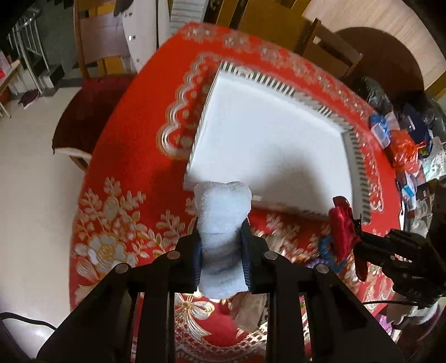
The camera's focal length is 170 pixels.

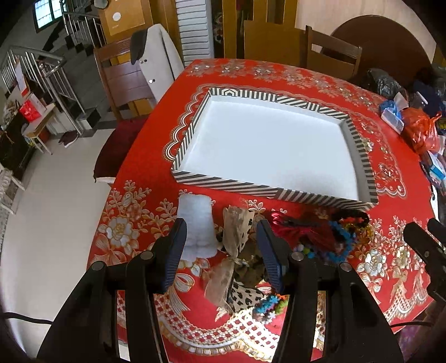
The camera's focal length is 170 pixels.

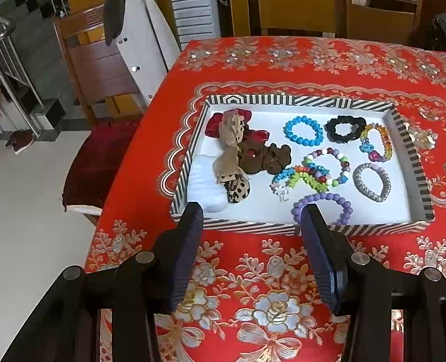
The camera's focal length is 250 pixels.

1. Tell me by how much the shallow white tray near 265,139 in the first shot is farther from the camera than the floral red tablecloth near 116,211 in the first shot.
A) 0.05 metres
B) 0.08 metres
B
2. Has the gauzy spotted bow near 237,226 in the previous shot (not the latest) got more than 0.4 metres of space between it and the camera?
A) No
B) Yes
A
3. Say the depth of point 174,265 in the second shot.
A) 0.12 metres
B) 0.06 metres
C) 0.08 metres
C
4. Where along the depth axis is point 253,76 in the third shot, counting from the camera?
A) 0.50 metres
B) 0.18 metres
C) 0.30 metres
A
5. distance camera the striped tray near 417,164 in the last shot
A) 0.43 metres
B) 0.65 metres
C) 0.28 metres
C
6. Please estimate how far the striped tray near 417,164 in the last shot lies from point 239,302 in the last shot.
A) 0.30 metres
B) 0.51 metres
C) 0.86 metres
A
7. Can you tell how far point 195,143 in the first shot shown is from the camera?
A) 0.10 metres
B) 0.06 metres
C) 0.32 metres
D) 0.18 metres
D
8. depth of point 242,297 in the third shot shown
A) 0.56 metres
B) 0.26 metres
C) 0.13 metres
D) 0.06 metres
B
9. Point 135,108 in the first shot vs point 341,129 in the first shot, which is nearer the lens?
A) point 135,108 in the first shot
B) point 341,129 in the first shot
A
